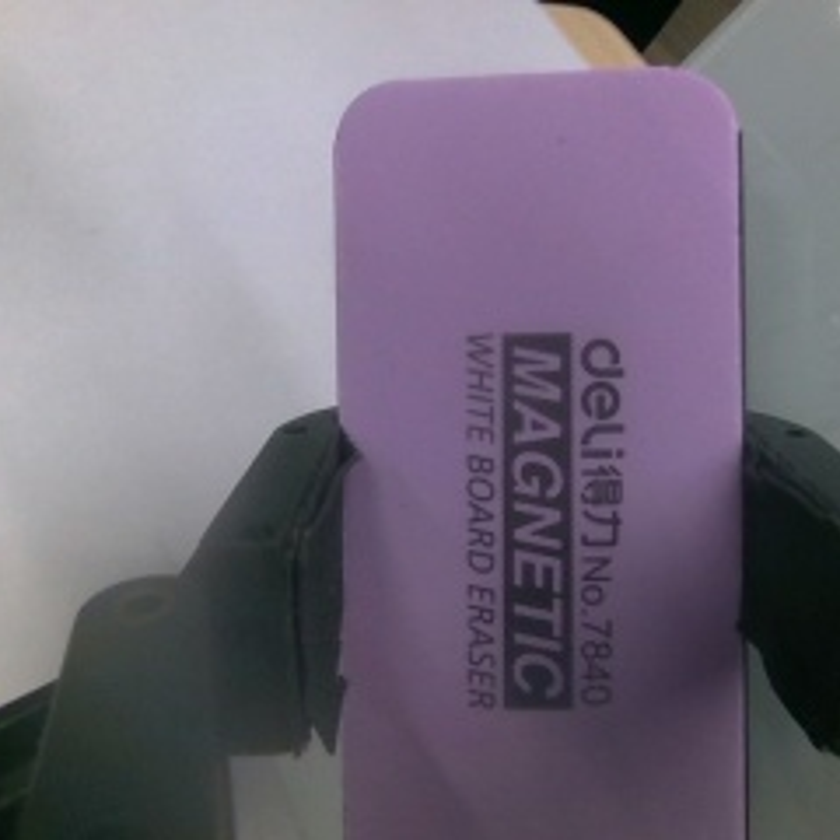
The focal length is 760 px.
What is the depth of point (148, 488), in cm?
20.1
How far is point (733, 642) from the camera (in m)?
0.08
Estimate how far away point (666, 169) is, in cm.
8.2
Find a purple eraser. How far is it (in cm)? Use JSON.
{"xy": [544, 726], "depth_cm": 7.9}
